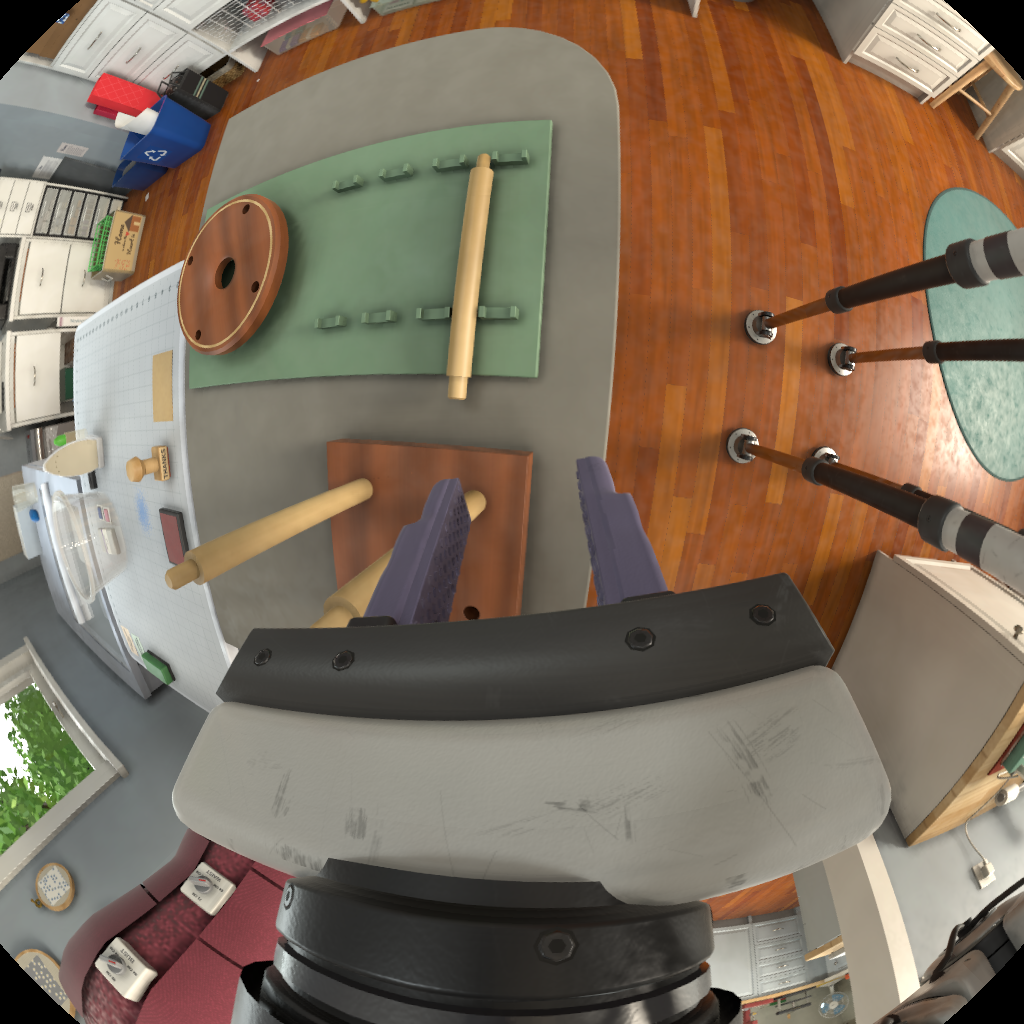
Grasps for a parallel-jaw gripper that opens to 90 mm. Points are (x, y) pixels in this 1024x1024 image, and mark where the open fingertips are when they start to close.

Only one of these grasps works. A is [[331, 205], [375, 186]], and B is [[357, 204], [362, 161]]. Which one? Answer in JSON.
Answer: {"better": "B", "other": "slips"}

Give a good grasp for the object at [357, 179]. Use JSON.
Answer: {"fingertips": [[329, 195], [372, 178]]}

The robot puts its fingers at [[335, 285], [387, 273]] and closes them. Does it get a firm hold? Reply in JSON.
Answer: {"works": false, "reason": "misses"}

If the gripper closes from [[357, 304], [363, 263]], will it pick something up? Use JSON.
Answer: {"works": false, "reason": "misses"}

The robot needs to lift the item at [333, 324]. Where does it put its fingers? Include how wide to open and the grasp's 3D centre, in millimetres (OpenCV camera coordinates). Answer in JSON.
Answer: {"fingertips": [[311, 323], [357, 324]], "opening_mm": 60, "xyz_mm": [-179, -189, 348]}

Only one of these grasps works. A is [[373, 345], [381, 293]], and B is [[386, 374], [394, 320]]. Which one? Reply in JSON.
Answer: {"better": "A", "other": "finger_hits_object"}

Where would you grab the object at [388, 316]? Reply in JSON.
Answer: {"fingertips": [[381, 335], [382, 302]]}

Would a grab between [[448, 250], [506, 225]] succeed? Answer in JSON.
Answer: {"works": true}

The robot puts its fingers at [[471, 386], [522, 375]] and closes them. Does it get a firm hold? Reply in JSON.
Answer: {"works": false, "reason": "finger_hits_object"}

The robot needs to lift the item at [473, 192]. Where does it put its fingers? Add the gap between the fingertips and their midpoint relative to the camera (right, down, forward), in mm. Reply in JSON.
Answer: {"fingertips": [[448, 275], [499, 262]], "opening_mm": 47, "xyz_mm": [-33, -212, 308]}

